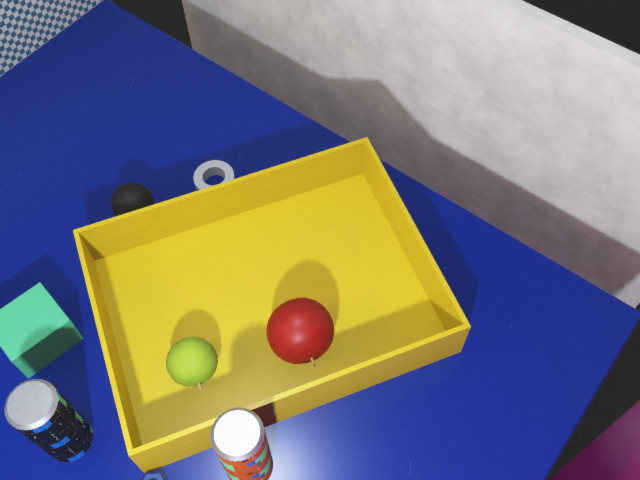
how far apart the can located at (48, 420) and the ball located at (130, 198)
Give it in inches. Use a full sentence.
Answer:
The real-world distance between the can located at (48, 420) and the ball located at (130, 198) is approximately 12.9 inches.
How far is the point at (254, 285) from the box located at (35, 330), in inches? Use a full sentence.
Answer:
The distance of the point at (254, 285) from the box located at (35, 330) is about 10.6 inches.
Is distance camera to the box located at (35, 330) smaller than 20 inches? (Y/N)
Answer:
N
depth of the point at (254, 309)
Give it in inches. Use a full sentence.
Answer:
From the viewpoint of this photo, the point at (254, 309) is 35.7 inches away.
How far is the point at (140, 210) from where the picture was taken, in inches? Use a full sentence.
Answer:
The distance from the camera to the point at (140, 210) is 35.5 inches.
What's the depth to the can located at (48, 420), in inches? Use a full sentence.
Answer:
Measured from the camera, the can located at (48, 420) is 27.9 inches away.
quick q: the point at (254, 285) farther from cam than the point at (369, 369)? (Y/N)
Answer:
Y
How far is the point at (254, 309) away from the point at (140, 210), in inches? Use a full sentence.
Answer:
The vector from the point at (254, 309) to the point at (140, 210) has a length of 7.5 inches.
